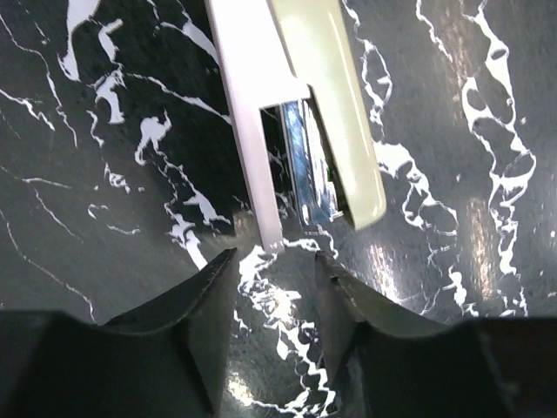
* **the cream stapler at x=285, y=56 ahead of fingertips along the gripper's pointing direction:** 2.4 cm
